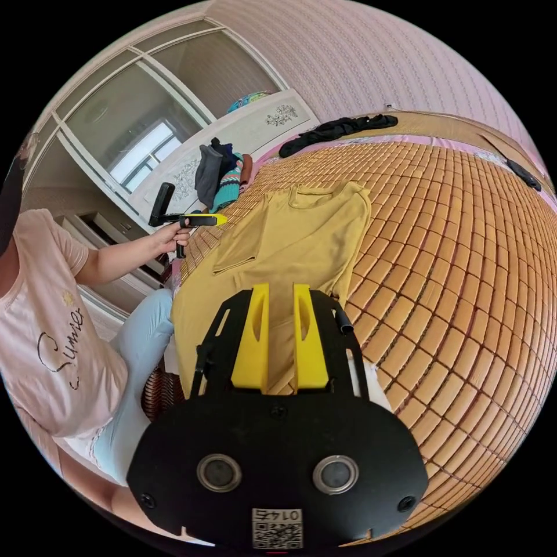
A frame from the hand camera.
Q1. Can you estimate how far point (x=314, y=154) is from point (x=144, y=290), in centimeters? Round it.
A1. About 273 cm apart.

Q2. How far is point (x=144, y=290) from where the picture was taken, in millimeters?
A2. It's about 2011 mm away.

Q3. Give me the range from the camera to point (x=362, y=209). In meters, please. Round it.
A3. About 0.25 m.

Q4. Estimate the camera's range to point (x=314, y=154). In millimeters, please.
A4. Point (x=314, y=154) sits about 573 mm away.

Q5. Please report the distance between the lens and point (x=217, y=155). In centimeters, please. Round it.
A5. Point (x=217, y=155) sits about 56 cm away.

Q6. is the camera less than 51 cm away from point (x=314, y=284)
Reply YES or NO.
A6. YES

